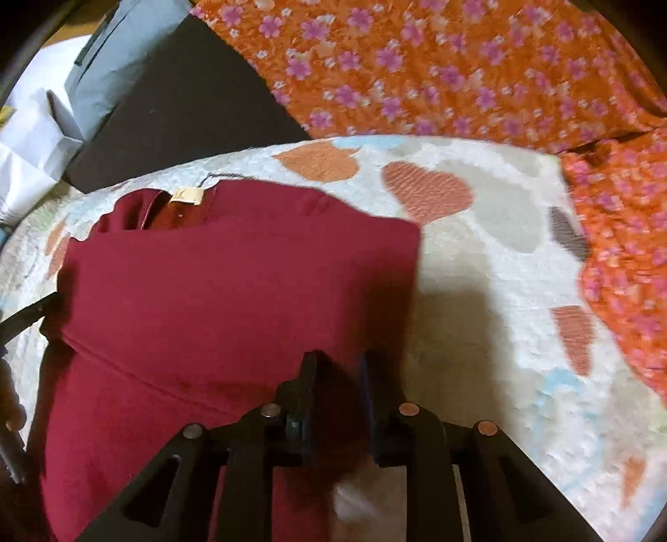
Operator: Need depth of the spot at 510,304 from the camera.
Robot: 15.4 cm
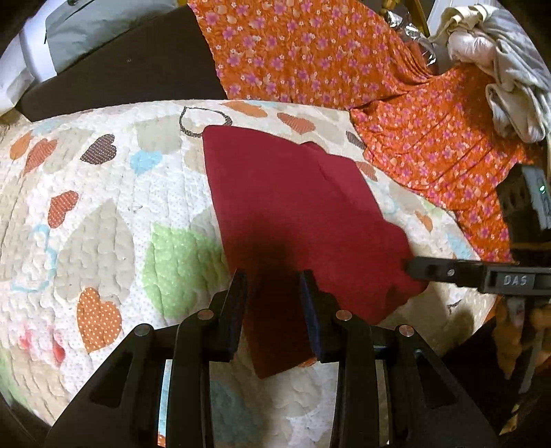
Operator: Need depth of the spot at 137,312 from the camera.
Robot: 14.5 cm
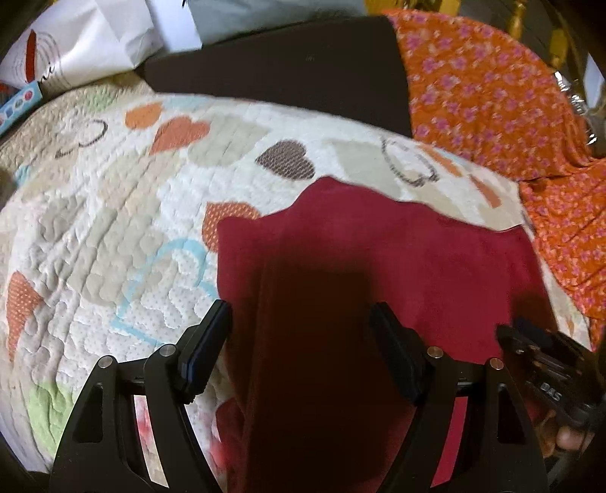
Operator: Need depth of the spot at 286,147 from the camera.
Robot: 28.6 cm
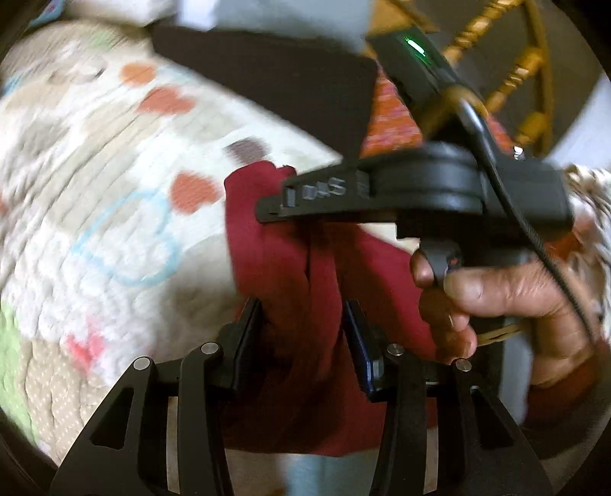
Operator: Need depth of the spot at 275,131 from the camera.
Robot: 38.5 cm
